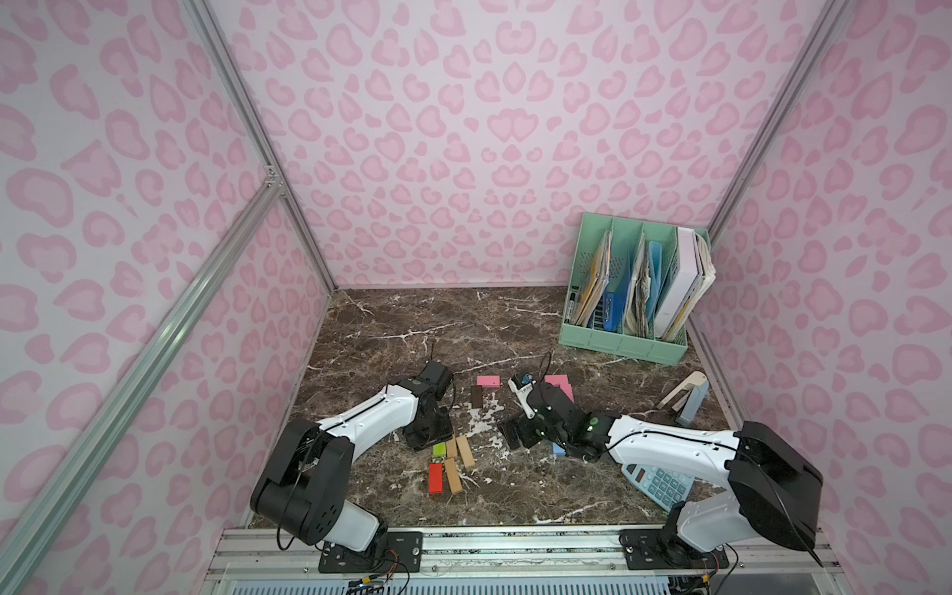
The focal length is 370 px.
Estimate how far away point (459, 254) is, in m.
1.185
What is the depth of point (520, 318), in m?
1.151
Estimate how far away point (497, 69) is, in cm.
80.9
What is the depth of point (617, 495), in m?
0.820
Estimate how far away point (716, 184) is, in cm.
100.2
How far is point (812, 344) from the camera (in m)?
0.799
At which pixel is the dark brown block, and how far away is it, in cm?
(477, 391), 97.4 cm
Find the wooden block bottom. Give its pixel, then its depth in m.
(453, 477), 0.840 m
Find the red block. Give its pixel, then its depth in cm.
(436, 472), 85.7 cm
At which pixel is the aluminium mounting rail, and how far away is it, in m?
(452, 552), 0.765 m
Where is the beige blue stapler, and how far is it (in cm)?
(695, 384), 95.6 cm
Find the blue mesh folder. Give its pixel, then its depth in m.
(613, 301), 1.175 m
